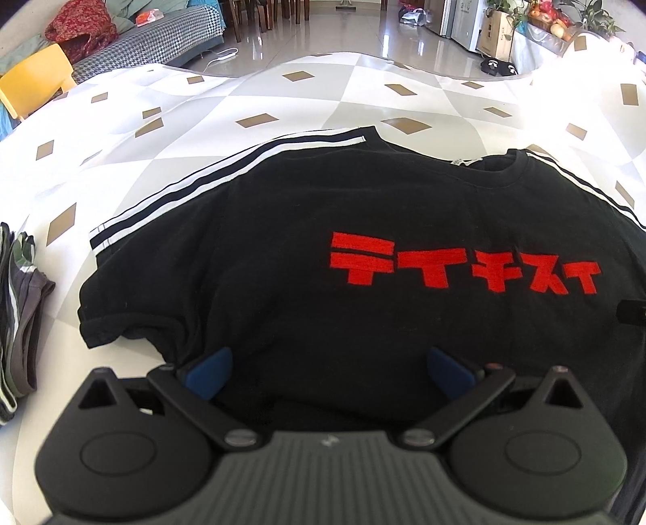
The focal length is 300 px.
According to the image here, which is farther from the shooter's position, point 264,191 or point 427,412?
point 264,191

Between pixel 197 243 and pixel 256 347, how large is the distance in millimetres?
83

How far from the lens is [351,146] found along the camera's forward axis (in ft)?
0.769

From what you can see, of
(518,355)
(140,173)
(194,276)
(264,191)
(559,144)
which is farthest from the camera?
(559,144)

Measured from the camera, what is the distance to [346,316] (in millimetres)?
161

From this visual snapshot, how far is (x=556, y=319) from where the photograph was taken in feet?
0.517

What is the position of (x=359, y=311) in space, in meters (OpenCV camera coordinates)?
(0.016, 0.018, 0.163)

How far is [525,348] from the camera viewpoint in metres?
0.147

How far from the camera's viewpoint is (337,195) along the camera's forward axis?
0.654 ft

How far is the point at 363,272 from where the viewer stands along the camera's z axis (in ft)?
0.577

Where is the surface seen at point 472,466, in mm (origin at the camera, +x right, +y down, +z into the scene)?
(29, 39, 48)

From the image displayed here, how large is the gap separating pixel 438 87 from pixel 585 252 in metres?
0.452

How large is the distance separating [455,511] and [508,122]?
0.508 meters

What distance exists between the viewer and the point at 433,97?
420mm

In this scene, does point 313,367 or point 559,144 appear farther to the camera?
point 559,144

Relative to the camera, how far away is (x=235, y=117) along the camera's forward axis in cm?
32.8

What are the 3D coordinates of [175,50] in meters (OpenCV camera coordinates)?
(-0.789, -1.162, 1.051)

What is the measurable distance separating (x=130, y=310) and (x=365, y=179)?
7.23 inches

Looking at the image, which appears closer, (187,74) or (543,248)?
(543,248)

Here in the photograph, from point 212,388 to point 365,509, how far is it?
90mm

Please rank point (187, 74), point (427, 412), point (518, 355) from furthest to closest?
point (187, 74)
point (518, 355)
point (427, 412)

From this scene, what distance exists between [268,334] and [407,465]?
11.3 cm

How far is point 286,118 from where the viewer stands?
0.315m
